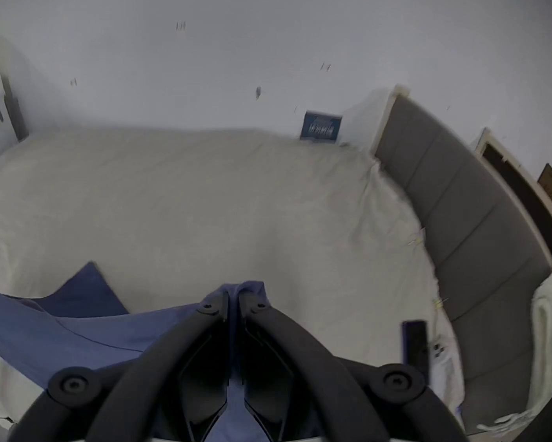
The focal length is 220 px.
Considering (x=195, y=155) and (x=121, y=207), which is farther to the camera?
(x=195, y=155)

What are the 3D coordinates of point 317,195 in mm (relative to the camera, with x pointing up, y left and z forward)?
(77, -131, 681)

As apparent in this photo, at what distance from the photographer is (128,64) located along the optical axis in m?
0.666

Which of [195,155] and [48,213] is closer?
[48,213]

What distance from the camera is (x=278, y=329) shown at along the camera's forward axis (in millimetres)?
76

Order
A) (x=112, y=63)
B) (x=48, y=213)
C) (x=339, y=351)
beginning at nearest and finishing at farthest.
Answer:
1. (x=339, y=351)
2. (x=48, y=213)
3. (x=112, y=63)

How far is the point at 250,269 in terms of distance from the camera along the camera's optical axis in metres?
0.485

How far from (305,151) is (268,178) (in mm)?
262

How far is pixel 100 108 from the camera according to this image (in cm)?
78.8

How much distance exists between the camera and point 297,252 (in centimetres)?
53.1

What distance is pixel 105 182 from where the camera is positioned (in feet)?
1.858

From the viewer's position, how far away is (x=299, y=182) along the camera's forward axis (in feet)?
2.348

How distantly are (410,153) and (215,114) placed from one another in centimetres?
82.6

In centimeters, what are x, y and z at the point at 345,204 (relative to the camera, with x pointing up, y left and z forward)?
(4.6, -21.4, 66.5)

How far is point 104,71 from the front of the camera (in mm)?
658

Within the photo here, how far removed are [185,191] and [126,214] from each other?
0.184 m

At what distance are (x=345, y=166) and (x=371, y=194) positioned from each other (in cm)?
17.4

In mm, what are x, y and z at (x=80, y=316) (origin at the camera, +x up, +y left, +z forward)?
(-216, 386, 310)

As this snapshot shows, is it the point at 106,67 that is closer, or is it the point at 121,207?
the point at 121,207

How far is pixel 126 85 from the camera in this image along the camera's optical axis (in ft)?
2.410

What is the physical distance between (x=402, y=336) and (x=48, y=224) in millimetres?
963

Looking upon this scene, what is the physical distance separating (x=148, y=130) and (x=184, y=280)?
2.575 feet

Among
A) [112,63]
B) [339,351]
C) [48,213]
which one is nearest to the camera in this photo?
[339,351]
